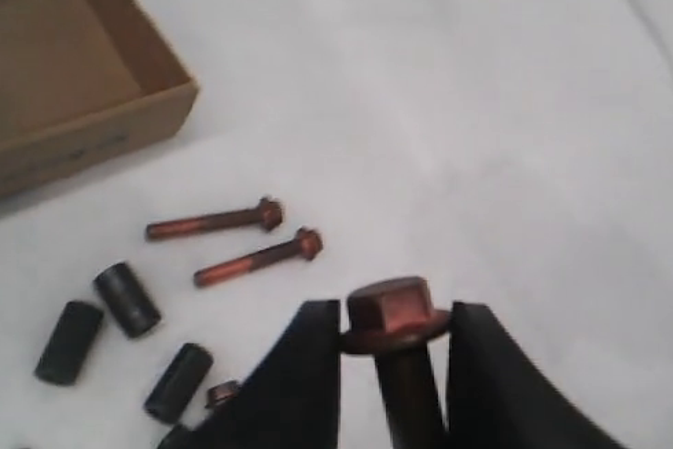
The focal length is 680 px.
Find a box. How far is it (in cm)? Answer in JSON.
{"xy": [67, 83], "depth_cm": 35.9}
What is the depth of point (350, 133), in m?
0.444
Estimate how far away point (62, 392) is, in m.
0.299
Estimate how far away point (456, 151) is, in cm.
48.7
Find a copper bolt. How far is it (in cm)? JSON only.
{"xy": [305, 245], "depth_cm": 37.6}
